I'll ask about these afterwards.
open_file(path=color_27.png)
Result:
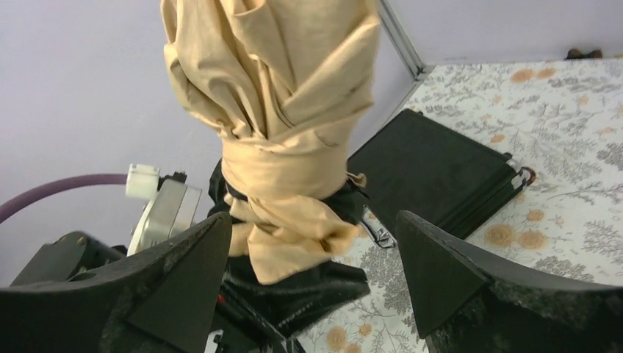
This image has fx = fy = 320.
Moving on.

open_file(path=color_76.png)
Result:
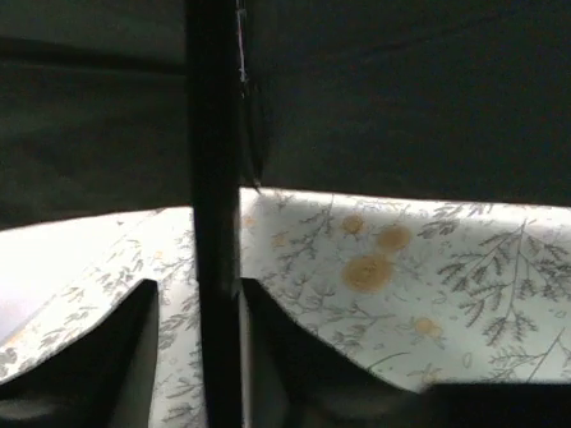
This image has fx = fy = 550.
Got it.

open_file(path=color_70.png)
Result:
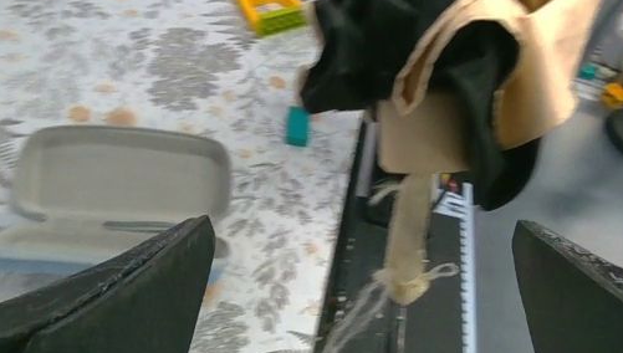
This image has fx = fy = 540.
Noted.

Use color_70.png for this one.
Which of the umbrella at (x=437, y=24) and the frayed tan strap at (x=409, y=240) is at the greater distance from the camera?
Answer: The frayed tan strap
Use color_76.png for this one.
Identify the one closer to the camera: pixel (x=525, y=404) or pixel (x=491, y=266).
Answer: Pixel (x=525, y=404)
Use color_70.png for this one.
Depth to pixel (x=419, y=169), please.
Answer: Approximately 14.4 cm
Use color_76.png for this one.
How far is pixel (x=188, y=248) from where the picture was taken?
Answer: Approximately 54.3 cm
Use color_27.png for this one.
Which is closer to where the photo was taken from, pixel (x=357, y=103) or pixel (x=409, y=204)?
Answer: Pixel (x=357, y=103)
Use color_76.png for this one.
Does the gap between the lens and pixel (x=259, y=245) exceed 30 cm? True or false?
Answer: True
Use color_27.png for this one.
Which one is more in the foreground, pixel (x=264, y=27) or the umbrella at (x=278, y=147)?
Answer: Pixel (x=264, y=27)
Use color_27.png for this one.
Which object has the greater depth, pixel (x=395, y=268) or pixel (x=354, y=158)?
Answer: Pixel (x=354, y=158)
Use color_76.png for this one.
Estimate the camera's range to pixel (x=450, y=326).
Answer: Approximately 41.7 cm
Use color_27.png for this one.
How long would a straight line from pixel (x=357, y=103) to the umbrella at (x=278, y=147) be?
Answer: Approximately 3.9 cm
